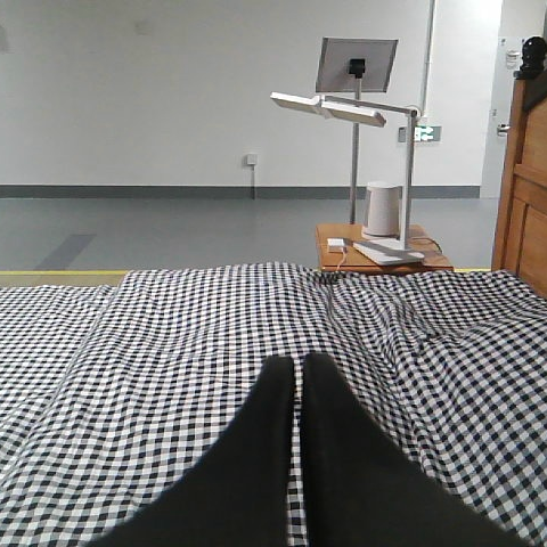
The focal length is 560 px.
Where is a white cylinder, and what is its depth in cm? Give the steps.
Position in the image: (384, 194)
Opposite edges: (380, 236), (382, 182)
Apparent span = √((382 - 380)² + (236 - 182)²) = 54 px
Actual span ≈ 18.7 cm
Distance = focal length · actual span / apparent span = 560 · 18.7 / 54 = 193.9 cm
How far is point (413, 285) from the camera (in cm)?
143.1
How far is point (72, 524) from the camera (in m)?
0.617
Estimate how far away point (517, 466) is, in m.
0.707
